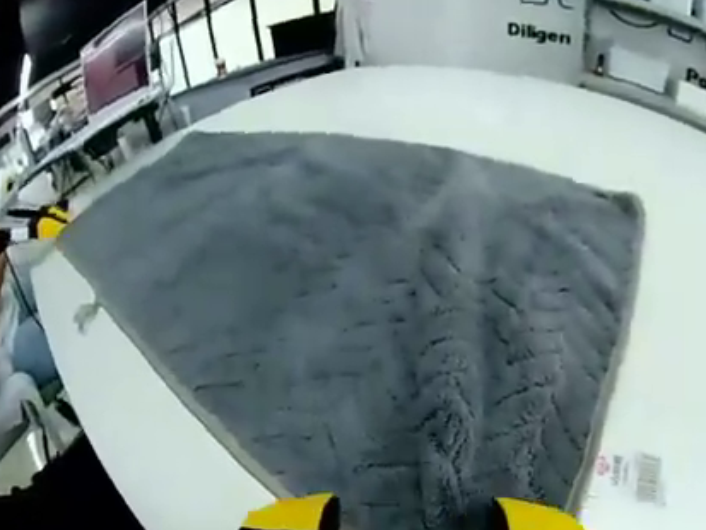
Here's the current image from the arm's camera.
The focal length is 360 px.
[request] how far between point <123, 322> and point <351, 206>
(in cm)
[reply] Approximately 19.8cm.
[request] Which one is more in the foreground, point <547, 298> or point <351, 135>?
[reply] Point <547, 298>.
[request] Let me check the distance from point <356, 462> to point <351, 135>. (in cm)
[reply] Approximately 40.2cm.
